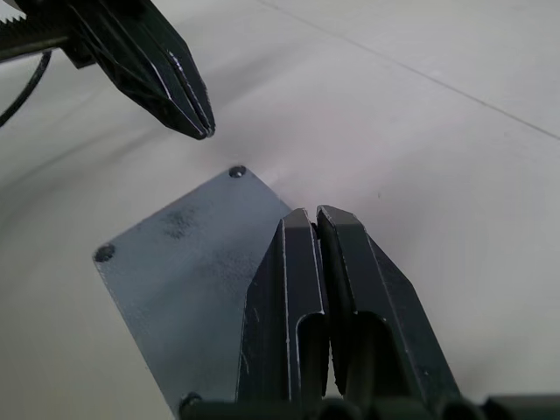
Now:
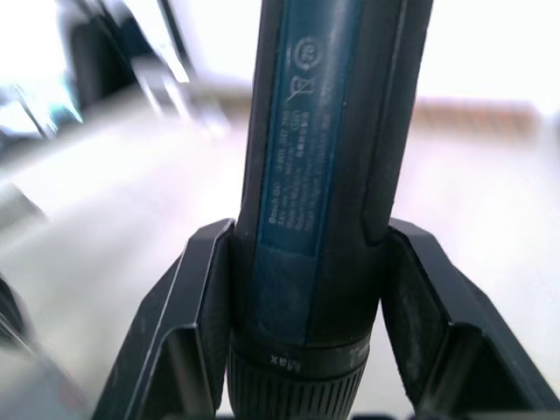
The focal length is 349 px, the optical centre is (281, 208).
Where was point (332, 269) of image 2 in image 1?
moved
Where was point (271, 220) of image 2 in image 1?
moved
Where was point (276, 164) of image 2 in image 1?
moved
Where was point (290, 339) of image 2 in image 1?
moved
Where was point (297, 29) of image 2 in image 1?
moved
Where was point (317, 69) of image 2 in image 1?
moved
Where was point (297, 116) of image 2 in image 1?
moved
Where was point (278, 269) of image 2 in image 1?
moved
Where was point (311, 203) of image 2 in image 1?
moved
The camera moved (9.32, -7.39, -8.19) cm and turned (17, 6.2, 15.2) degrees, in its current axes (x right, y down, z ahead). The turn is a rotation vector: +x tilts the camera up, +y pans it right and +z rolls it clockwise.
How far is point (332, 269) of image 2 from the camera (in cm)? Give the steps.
In image 1: it moved, so can't triangulate
Depth ≈ 7.0 cm
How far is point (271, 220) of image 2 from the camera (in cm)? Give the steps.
In image 1: it moved, so can't triangulate
Depth ≈ 7.0 cm
